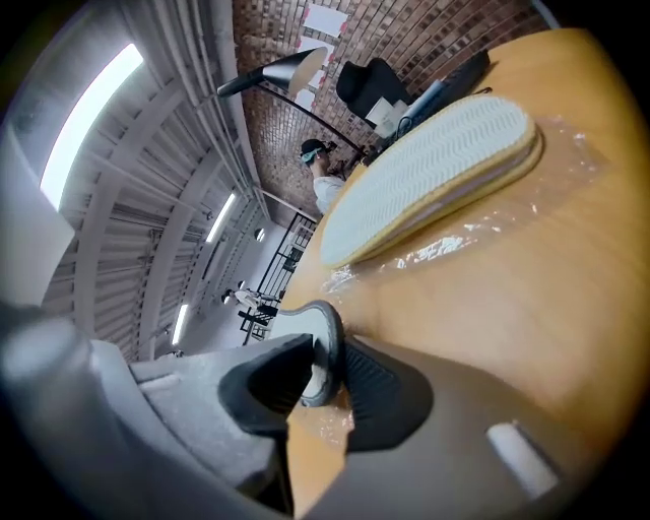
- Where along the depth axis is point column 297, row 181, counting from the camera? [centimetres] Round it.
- ~315 cm
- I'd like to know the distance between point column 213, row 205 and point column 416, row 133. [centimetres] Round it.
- ~458 cm
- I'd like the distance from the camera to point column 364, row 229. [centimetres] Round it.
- ~16 cm
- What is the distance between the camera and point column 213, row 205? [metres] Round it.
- ~3.31 m
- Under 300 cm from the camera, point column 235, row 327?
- nope
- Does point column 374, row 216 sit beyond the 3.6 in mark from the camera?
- yep
